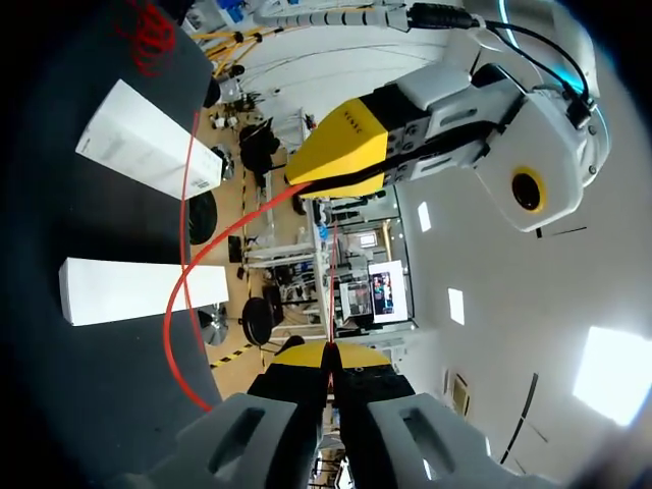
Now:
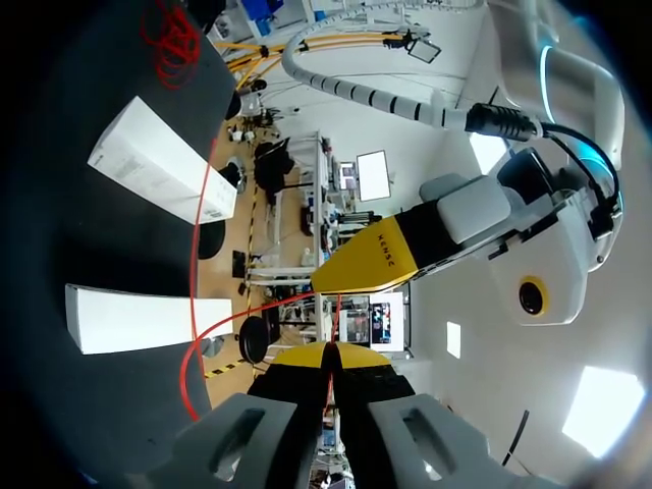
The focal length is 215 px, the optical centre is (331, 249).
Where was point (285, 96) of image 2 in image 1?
[264, 78]
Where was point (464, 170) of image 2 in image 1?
hidden
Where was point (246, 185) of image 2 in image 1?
[234, 170]
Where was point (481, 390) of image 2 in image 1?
[488, 355]
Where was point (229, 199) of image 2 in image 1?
[215, 167]
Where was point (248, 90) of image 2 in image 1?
[226, 77]
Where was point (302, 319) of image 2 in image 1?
[303, 298]
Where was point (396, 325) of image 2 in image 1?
[398, 295]
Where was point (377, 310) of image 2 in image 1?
[377, 280]
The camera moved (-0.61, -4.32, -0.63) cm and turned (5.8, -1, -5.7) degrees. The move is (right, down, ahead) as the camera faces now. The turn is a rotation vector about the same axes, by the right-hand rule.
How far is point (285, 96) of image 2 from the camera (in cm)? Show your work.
Match in image 1: (264, 78)
Lens distortion: too large to triangulate
Estimated depth ≈ 212.3 cm
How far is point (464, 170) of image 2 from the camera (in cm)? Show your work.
Match in image 1: hidden, so can't triangulate
Estimated depth ≈ 252.5 cm
